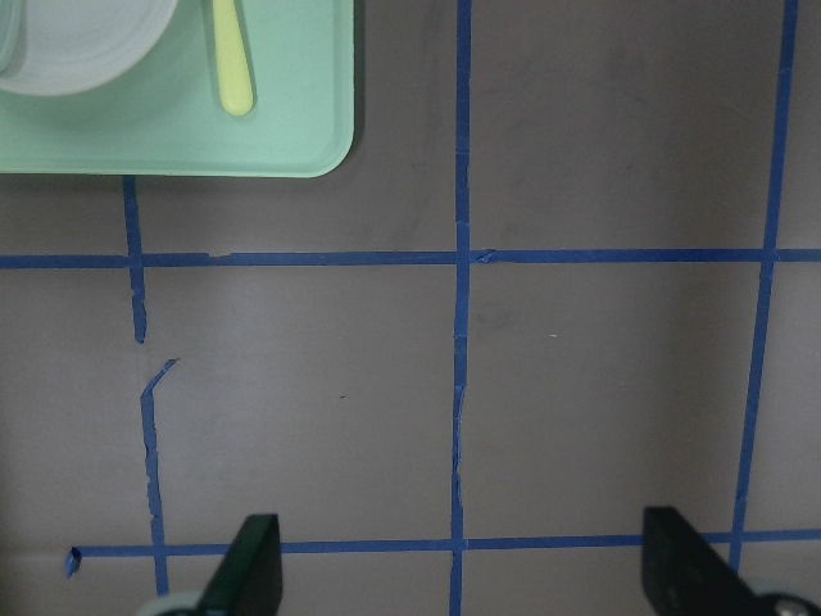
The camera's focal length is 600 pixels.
| jaw tips to the plate at 78,45 forward along the gripper's pointing direction | 26 cm |
| the plate at 78,45 lateral position vs fingertips | left by 24 cm |
| Gripper-view vertical move to the plate at 78,45 | up |
